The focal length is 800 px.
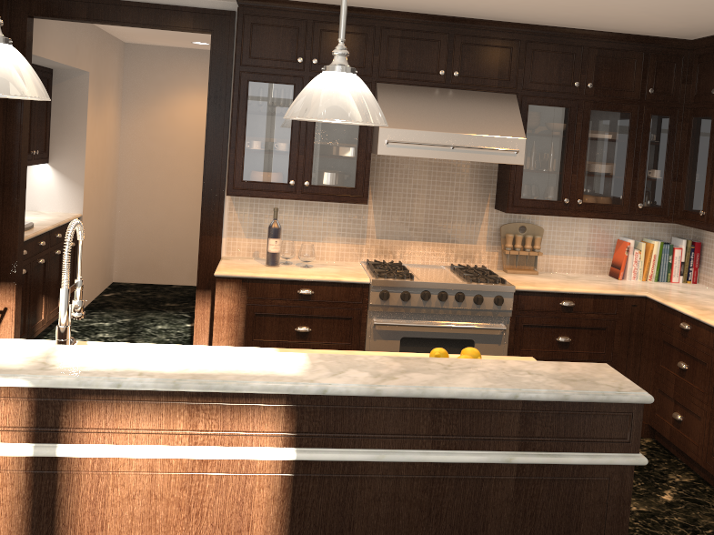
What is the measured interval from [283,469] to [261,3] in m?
3.47

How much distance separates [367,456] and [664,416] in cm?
327

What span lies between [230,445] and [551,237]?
12.8 ft

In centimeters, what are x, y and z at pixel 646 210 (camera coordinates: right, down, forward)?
(198, -39, 539)

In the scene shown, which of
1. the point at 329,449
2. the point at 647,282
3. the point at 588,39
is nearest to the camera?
the point at 329,449

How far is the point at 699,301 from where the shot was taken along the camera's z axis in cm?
494

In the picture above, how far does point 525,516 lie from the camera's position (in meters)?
2.38

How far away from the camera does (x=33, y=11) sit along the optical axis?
16.7 feet

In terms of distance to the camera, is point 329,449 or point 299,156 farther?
point 299,156

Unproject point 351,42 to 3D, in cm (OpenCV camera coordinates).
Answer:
(-4, -143, 503)

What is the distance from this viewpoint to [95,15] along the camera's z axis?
5127 mm

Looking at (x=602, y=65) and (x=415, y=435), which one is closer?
(x=415, y=435)

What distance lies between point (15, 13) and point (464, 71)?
288cm

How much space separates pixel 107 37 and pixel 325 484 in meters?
6.48

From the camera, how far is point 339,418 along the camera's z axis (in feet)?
7.46

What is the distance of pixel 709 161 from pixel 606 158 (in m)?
0.66

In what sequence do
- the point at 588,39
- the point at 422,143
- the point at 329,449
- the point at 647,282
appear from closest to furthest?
1. the point at 329,449
2. the point at 422,143
3. the point at 588,39
4. the point at 647,282

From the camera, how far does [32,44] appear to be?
207 inches

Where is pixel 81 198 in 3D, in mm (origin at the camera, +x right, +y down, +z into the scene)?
(-2452, -618, 7252)

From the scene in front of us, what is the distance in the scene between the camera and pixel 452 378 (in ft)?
7.75

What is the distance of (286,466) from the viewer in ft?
7.46

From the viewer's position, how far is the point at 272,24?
4.95 metres
